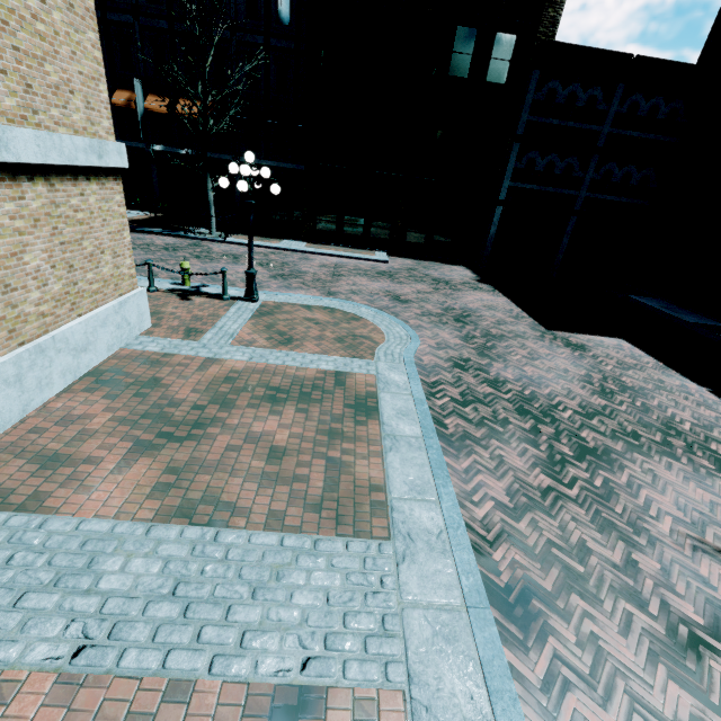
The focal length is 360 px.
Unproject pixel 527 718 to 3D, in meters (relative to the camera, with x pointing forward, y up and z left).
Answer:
(2.83, -2.81, -1.32)

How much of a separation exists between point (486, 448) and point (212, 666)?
446 cm

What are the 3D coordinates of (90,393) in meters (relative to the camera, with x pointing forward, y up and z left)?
(5.61, -0.52, 4.20)

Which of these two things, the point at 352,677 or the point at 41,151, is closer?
the point at 352,677

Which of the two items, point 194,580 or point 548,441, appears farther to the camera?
point 548,441

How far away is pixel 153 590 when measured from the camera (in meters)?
3.19

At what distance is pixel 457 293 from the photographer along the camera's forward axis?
14.4 m

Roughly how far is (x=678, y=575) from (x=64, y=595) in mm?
6295

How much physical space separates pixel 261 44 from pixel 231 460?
2354cm

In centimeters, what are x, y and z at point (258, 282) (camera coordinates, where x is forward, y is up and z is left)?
(1245, 270, 352)

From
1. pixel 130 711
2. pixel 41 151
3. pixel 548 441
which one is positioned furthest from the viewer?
pixel 548 441

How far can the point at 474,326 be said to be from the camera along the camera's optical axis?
11.1 m

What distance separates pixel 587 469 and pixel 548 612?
278cm

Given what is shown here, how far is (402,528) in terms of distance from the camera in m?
4.08

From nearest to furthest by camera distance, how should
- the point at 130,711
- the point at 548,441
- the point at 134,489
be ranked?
1. the point at 130,711
2. the point at 134,489
3. the point at 548,441

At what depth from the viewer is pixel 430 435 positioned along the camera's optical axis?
18.6ft

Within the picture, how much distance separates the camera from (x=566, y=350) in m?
10.2

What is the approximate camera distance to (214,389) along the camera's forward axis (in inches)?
242

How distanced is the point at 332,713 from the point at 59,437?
14.9 feet

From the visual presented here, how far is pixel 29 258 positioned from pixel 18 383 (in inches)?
67.1

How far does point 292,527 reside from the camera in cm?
395

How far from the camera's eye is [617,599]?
379 centimetres

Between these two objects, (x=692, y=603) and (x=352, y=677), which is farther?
(x=692, y=603)
